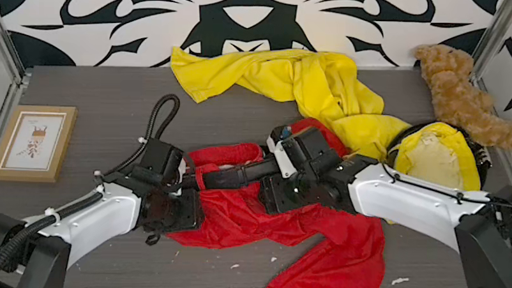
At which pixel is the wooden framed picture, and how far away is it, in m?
(34, 145), 1.066 m
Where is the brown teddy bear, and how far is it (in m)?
(458, 98), 1.069 m
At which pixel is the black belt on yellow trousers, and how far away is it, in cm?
(484, 166), 101.9 cm
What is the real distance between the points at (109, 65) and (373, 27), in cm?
66.6
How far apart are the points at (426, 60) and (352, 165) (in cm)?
59.4
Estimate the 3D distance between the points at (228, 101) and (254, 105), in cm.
6.3
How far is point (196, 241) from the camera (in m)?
0.919
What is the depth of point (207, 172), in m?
0.892
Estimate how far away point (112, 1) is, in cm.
111.3
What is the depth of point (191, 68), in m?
1.214
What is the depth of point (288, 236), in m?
0.911
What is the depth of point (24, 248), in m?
0.501
